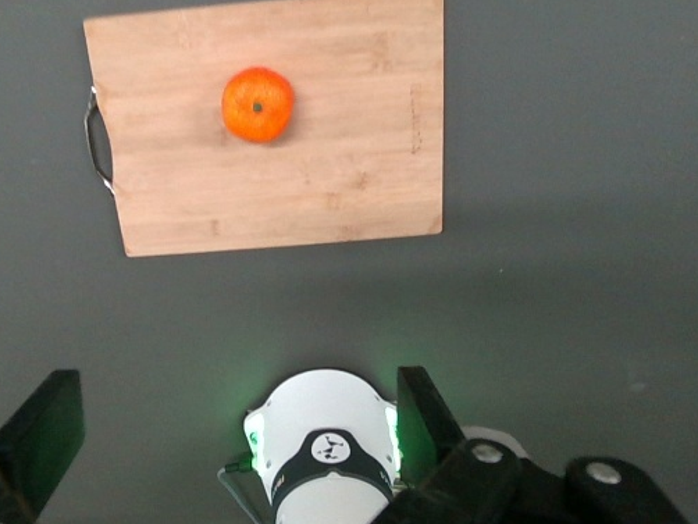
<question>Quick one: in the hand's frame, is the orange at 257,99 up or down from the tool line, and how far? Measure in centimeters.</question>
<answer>Up: 12.1 centimeters.</answer>
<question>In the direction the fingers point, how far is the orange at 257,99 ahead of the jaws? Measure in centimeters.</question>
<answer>30.7 centimeters.</answer>
